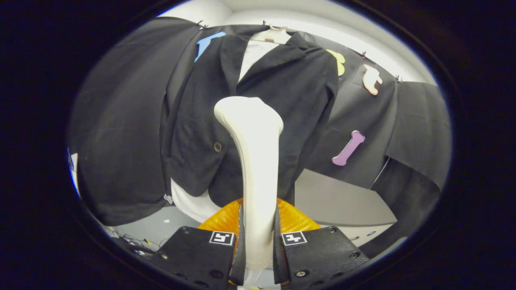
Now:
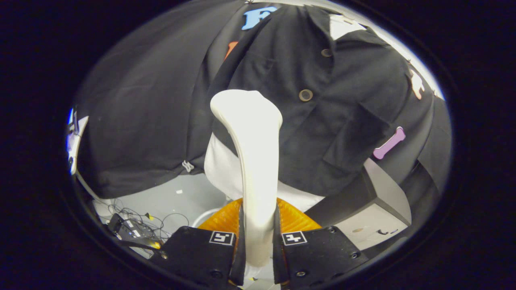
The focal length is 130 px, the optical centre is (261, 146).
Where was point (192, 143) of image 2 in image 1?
[167, 179]
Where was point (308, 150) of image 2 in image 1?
[226, 187]
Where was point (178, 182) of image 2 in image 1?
[164, 213]
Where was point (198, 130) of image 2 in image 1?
[170, 167]
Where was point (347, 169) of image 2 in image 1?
hidden
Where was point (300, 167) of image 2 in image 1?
[225, 199]
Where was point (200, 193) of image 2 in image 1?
[184, 221]
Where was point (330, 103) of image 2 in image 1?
[231, 152]
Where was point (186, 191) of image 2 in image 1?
[173, 221]
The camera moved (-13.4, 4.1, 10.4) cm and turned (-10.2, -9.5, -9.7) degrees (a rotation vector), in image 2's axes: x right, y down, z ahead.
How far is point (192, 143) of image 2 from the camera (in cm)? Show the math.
In image 1: (167, 179)
Lens distortion: too large to triangulate
Depth by eye ≈ 102.4 cm
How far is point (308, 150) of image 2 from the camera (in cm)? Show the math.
In image 1: (226, 187)
Lens distortion: too large to triangulate
Depth by eye ≈ 22.2 cm
